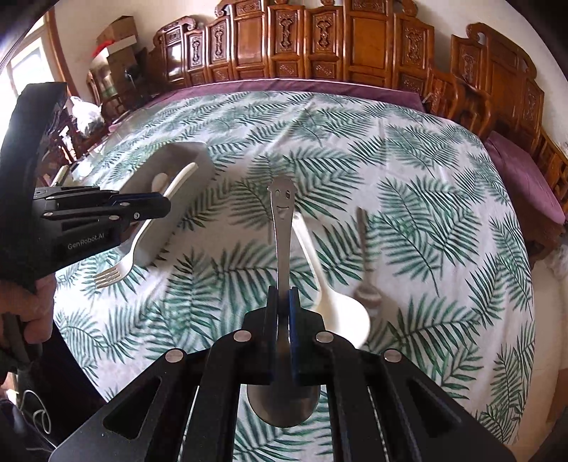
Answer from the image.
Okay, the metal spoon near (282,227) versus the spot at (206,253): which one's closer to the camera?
the metal spoon near (282,227)
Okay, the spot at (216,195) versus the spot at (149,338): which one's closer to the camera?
the spot at (149,338)
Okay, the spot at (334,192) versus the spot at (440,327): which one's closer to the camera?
the spot at (440,327)
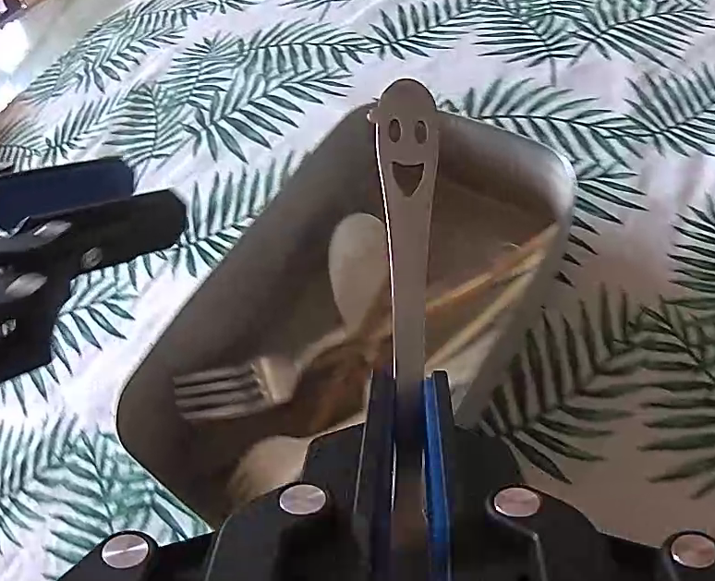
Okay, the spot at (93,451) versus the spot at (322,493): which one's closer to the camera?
the spot at (322,493)
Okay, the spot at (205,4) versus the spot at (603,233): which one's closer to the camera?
the spot at (603,233)
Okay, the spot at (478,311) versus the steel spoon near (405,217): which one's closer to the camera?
the steel spoon near (405,217)
